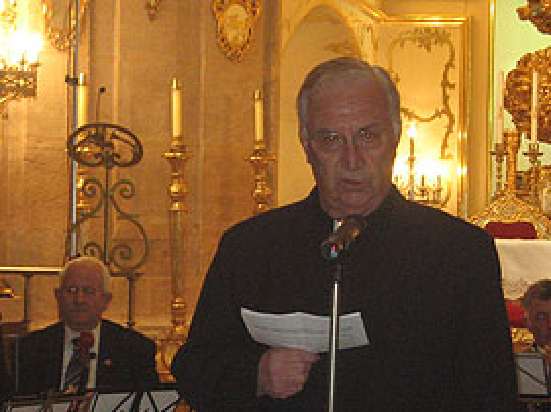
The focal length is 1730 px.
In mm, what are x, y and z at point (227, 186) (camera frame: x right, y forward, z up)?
(-338, 12200, 136)

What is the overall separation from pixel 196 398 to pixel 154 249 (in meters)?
8.74

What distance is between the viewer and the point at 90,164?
10375mm

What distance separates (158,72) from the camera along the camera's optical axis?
12.0 metres

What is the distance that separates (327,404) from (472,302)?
0.37m

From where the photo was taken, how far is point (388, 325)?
10.00 ft

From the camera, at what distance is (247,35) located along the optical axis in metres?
12.3

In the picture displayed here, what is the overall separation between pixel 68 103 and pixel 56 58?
312 mm

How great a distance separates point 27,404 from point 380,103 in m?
2.30

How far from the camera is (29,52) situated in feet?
36.5

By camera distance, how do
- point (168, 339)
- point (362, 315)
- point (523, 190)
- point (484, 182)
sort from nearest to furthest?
point (362, 315) < point (168, 339) < point (523, 190) < point (484, 182)

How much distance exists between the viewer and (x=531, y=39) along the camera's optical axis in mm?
17602

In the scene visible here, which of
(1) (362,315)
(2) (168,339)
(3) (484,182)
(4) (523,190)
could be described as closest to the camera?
(1) (362,315)

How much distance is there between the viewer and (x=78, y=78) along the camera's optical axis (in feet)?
34.6

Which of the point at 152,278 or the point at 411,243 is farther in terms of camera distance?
the point at 152,278

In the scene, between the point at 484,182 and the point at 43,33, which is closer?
the point at 43,33

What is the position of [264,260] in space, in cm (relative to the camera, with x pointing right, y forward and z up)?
(-2, 318, -10)

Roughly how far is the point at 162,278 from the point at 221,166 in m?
0.97

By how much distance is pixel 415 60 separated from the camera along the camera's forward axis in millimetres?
17313

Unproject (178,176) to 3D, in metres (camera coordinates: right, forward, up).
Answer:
(-0.60, 10.69, 0.18)

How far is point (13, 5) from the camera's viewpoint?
10726 millimetres

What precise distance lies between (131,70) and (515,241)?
10.9 feet

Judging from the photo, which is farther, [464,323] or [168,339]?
[168,339]
